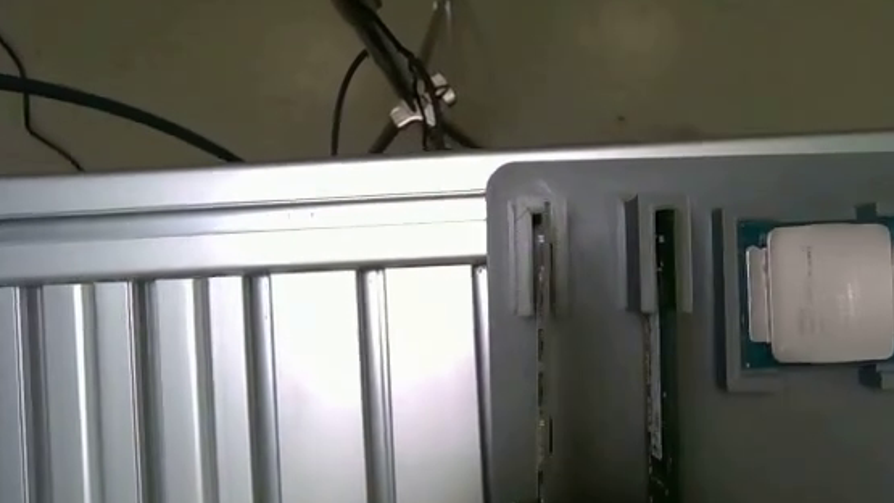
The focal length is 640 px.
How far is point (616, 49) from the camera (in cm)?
107.7
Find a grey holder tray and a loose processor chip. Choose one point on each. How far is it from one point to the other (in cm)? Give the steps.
Grey holder tray: pixel (785, 473), depth: about 20.5 cm
Loose processor chip: pixel (830, 292), depth: about 19.2 cm
Gap across the image: about 5.9 cm
Depth gap = 20.5 - 19.2 = 1.3 cm
Total distance = sqrt(gap across the image^2 + depth gap^2) = sqrt(5.9^2 + 1.3^2) = 6.0 cm
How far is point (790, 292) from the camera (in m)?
0.19
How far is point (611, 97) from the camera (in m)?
1.07
